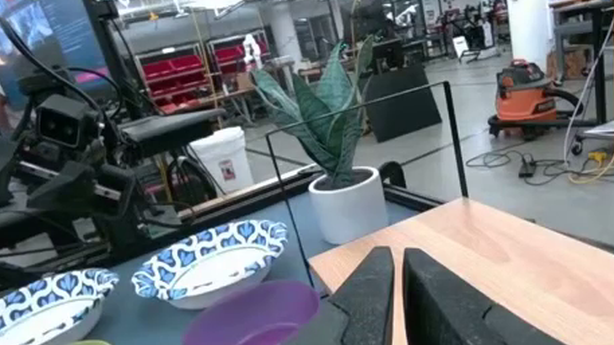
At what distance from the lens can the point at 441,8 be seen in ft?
14.048

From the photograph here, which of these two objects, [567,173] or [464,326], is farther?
[567,173]

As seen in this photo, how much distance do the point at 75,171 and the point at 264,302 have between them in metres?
0.273

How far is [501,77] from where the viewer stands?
8.482ft

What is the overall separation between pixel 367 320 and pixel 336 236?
490 mm

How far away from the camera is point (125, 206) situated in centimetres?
55.6

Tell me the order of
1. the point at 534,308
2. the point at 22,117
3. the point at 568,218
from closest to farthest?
1. the point at 534,308
2. the point at 22,117
3. the point at 568,218

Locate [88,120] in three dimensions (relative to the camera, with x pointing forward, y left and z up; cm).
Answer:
(56.2, 26.3, 6.3)

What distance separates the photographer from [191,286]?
0.522 m

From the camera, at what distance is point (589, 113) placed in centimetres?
251.7

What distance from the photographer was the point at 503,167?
236.2cm

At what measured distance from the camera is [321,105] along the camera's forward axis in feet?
1.779

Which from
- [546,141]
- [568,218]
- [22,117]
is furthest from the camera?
[546,141]

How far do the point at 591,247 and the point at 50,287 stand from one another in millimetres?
598

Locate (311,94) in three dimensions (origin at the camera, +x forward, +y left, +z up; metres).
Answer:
(0.560, -0.007, 0.098)

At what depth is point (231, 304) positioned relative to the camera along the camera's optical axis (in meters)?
0.427

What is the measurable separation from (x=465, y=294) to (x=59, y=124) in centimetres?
57.4

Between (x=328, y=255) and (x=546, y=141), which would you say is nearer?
(x=328, y=255)

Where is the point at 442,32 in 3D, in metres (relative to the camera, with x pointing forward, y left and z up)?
(4.282, -1.352, 1.386)

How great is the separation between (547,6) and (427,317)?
368.8 cm

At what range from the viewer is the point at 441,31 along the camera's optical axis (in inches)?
168.85

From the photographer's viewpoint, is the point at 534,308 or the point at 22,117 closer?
the point at 534,308

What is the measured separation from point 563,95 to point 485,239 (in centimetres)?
258.2
